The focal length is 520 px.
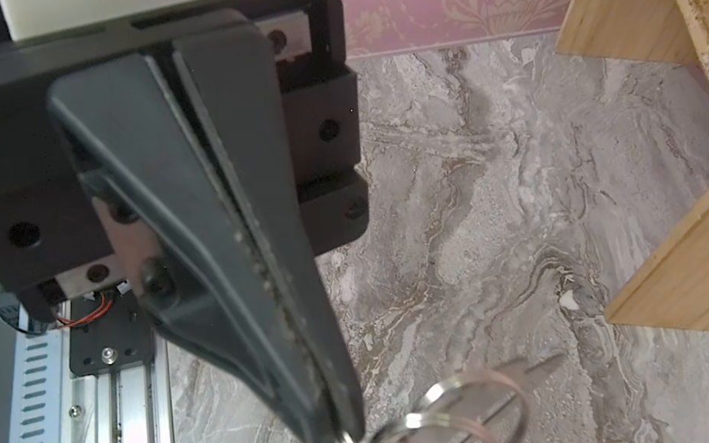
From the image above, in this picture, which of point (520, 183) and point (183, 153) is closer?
point (183, 153)

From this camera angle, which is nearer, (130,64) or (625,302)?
(130,64)

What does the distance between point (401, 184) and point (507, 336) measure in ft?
0.65

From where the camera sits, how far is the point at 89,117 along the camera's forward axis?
0.328 feet

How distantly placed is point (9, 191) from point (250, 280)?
63mm

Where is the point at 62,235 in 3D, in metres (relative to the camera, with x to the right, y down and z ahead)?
(-0.070, 0.004, 0.126)

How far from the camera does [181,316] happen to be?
0.415 feet

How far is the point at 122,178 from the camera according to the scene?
0.10 meters

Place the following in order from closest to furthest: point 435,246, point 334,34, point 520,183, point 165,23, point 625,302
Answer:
point 165,23 < point 334,34 < point 625,302 < point 435,246 < point 520,183

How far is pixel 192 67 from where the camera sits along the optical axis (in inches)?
4.25

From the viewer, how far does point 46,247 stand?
12.6 cm

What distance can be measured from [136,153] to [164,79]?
17 millimetres

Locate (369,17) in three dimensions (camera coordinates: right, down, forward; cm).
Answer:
(2.1, -25.9, 75.5)

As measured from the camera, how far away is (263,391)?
9.6 cm

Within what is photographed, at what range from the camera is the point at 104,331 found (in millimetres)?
467

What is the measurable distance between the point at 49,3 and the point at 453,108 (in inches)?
23.03

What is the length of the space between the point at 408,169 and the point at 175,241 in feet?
1.72

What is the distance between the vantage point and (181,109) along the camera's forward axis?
0.11m

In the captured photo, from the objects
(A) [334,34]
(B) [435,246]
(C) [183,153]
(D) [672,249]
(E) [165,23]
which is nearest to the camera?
(C) [183,153]

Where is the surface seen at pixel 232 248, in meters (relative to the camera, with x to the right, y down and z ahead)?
(-0.021, 0.005, 0.089)

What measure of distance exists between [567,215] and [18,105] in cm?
55.7

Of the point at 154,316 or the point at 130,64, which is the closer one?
the point at 130,64

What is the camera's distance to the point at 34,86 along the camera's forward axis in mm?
104
